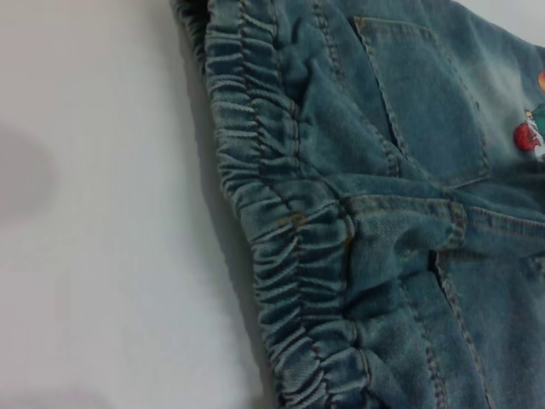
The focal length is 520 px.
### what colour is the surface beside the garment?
It's white or very pale grey.

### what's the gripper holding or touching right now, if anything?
Can't tell, no gripper in view

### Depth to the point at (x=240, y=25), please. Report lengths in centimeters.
Depth: 26.2 cm.

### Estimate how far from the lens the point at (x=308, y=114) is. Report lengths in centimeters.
Estimated at 27.4 cm.

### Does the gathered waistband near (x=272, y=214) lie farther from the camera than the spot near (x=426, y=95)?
No

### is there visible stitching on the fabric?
Yes, there are stitched seams on it.

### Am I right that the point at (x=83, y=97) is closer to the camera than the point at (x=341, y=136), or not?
Yes

